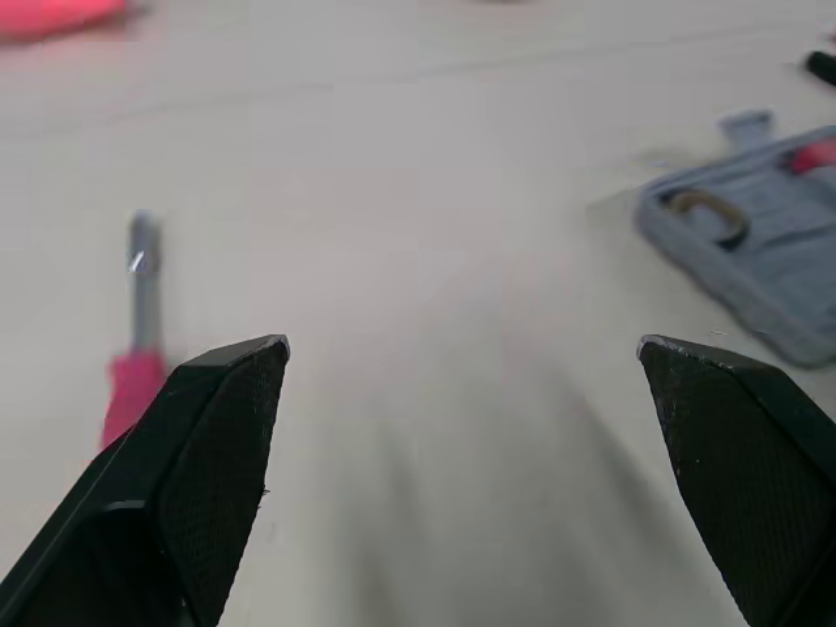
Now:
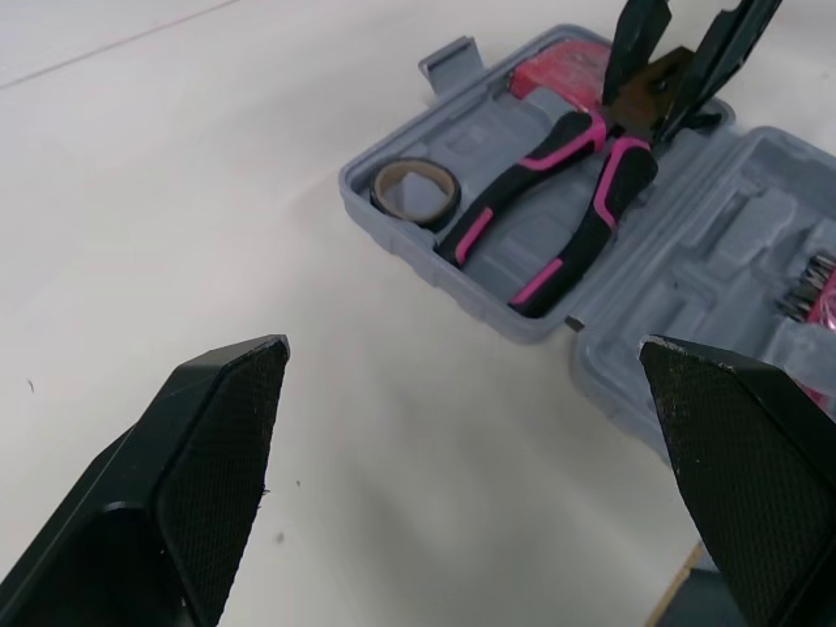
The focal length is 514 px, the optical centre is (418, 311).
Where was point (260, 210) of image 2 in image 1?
[561, 205]
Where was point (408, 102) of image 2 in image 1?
[689, 156]
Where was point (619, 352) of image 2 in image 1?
out of view
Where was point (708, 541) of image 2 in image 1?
on the gripper
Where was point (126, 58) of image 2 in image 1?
[452, 82]
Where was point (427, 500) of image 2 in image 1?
hidden
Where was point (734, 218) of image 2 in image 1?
out of view
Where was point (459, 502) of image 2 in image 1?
hidden
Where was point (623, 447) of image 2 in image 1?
out of view
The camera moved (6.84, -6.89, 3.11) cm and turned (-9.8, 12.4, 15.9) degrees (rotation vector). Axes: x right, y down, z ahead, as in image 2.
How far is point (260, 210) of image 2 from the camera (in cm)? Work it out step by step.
In image 1: (561, 205)
Lens distortion: small
Without the rotation = (561, 205) rotated by (9.8, -12.4, -15.9) degrees = (405, 93)
Parallax in x = 405 - 260 = 145 px
Pixels from centre = 405 - 418 = -13 px
Depth = (focal length * move right - pixels from centre * move ahead) / parallax = (514 * 6.84 - (-13) * 3.11) / 145 = (3515.76 - (-40.43)) / 145 = 3556.19 / 145 = 24.5 cm
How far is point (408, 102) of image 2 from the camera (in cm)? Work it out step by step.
In image 1: (689, 156)
Lens distortion: small
Without the rotation = (689, 156) rotated by (9.8, -12.4, -15.9) degrees = (513, 16)
Parallax in x = 513 - 408 = 105 px
Pixels from centre = 513 - 418 = 95 px
Depth = (focal length * move right - pixels from centre * move ahead) / parallax = (514 * 6.84 - 95 * 3.11) / 105 = (3515.76 - 295.45) / 105 = 3220.31 / 105 = 30.7 cm
